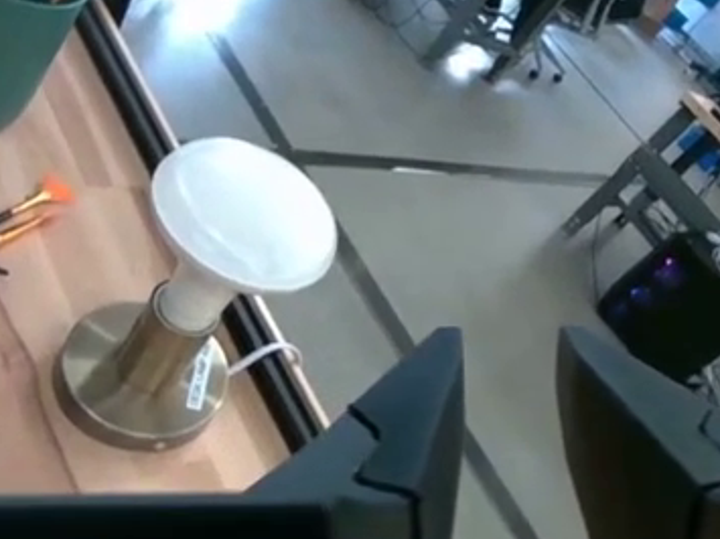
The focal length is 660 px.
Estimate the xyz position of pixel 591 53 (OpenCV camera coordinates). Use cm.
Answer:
(182.5, -171.1, 496.3)

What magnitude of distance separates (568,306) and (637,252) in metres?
1.001

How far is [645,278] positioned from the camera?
2491 mm

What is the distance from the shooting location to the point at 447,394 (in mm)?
80

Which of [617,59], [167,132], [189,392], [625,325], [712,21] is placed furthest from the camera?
[617,59]

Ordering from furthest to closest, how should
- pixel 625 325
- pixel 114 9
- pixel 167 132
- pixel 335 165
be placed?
pixel 625 325 > pixel 335 165 > pixel 114 9 > pixel 167 132

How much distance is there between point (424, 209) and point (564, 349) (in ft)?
7.893

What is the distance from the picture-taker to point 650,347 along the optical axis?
8.231 feet

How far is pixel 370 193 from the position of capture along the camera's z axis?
7.745 feet

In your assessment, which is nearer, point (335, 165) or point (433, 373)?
point (433, 373)

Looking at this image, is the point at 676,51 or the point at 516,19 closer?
the point at 516,19

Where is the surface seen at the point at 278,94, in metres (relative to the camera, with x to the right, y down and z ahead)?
(-0.289, -0.646, 2.477)

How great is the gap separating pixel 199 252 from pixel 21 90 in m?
0.262

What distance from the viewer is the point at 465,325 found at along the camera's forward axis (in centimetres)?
214.5

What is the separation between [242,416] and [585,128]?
4.121 metres

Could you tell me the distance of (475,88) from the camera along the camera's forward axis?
3602 millimetres

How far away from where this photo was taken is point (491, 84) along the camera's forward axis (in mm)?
3757

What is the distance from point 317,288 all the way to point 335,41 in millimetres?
1580

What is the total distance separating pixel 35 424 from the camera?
0.390 metres

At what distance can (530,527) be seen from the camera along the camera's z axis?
1.698m

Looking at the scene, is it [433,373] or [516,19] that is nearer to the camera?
[433,373]

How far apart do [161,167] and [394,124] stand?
8.361 ft

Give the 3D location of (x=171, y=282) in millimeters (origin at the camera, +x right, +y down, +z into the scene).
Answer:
(-100, 7, 375)
